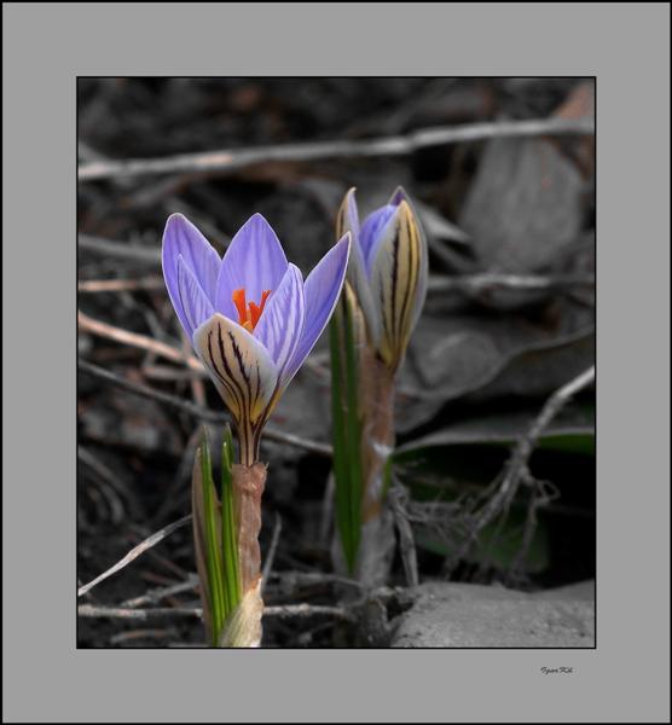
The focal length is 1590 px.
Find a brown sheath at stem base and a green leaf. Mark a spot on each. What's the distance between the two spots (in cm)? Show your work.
Brown sheath at stem base: pixel (376, 469), depth ≈ 32.6 cm
Green leaf: pixel (346, 433), depth ≈ 32.4 cm
Gap in the image plane ≈ 1.0 cm
Depth gap = 32.6 − 32.4 = 0.2 cm
Distance = √(gap in the image plane² + depth gap²) = √(1.0² + 0.2²) = 1.0 cm
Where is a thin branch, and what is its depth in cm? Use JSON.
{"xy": [331, 150], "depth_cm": 45.2}
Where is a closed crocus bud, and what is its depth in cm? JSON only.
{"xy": [387, 270], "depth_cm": 31.3}
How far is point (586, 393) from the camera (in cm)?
36.7
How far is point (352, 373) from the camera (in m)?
0.322
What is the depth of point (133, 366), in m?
0.414
